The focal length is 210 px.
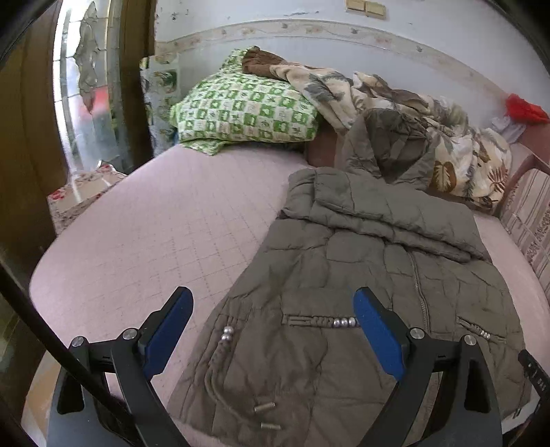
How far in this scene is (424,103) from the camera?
52.3 cm

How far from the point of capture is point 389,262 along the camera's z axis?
0.296 meters

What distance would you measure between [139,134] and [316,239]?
40.81 inches

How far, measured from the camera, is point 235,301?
0.237 m

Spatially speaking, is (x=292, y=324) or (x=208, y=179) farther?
(x=208, y=179)

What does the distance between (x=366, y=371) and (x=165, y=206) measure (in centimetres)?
47.6

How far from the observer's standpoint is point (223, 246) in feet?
1.139

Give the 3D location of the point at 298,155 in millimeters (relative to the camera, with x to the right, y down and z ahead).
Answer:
(84, -259, 699)

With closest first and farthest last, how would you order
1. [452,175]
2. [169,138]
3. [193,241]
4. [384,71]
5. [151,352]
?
[151,352]
[193,241]
[452,175]
[384,71]
[169,138]

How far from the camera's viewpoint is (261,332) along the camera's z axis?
202 mm

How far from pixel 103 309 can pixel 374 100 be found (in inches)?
35.55

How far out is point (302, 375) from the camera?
168mm

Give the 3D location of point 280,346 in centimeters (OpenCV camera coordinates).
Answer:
(0.6, 11.6, 18.9)

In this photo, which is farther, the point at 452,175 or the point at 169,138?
the point at 169,138

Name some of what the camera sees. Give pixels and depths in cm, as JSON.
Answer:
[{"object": "grey-brown quilted coat", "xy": [347, 285], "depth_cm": 25.6}, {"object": "green checked pillow", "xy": [244, 113], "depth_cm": 56.8}, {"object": "pink bed", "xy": [165, 220], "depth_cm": 39.3}, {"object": "leaf-print blanket", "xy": [395, 103], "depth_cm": 55.5}]

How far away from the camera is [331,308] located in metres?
0.230

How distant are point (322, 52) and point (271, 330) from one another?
3.230 feet

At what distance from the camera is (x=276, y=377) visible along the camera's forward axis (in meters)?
0.163
